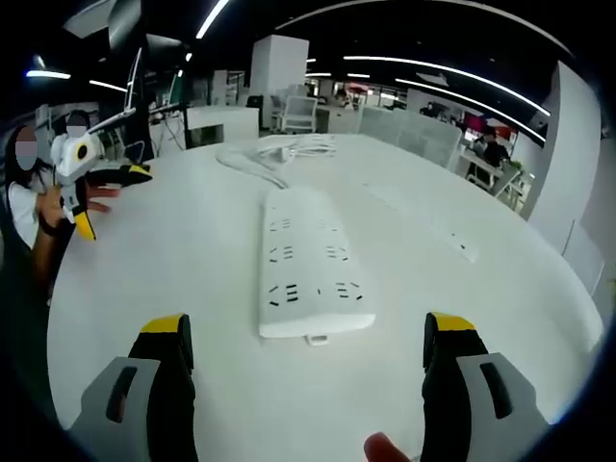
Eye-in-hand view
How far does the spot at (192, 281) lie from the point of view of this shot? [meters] 0.176 meters
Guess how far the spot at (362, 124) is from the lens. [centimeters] 148.7 centimeters
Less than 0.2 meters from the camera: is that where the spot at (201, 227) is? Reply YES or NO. NO
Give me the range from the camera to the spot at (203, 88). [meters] 3.458 meters
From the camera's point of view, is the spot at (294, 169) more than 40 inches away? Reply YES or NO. NO
